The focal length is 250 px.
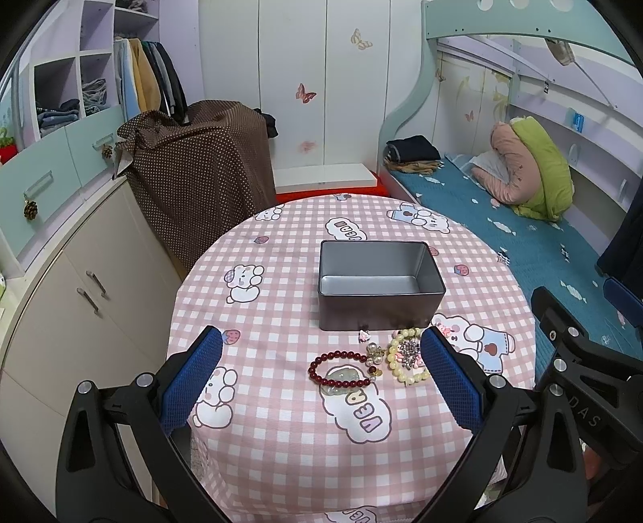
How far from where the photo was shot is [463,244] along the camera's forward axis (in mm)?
416

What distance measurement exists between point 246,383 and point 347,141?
1.562 m

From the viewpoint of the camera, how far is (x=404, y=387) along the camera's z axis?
0.763ft

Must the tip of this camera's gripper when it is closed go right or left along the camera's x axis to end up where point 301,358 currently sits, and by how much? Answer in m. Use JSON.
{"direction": "left", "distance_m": 0.024}

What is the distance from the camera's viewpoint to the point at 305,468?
0.560 feet

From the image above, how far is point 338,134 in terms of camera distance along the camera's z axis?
1.446 meters

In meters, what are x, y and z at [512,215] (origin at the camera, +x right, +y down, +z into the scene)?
(1.056, -0.240, 1.049)

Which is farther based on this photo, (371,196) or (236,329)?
(371,196)

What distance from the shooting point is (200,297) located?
334 mm

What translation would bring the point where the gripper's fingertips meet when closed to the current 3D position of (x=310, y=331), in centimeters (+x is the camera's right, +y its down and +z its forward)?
(-1.4, 5.4, 16.4)

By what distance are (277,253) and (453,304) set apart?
28.9cm

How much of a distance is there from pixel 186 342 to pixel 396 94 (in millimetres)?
1681

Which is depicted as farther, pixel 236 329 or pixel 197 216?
pixel 197 216

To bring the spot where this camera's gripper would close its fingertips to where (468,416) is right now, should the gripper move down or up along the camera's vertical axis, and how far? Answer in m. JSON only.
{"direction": "down", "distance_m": 0.017}

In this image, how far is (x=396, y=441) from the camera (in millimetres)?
188

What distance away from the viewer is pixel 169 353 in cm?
25.7

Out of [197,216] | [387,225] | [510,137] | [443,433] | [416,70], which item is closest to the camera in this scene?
[443,433]

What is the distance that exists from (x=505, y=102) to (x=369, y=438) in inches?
90.64

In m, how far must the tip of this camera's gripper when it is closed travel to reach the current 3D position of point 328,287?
0.214

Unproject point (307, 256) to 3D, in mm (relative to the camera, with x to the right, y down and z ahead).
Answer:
(-23, -4, 400)

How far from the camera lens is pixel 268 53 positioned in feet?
3.391

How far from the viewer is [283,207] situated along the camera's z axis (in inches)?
20.49

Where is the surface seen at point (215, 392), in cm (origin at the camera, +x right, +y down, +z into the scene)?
(-11.9, 14.8, 22.7)

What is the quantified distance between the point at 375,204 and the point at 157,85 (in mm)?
1158

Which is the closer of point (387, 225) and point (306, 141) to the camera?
point (387, 225)

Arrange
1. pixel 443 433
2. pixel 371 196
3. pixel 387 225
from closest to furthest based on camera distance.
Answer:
pixel 443 433 → pixel 387 225 → pixel 371 196

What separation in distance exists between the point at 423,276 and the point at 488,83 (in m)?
1.952
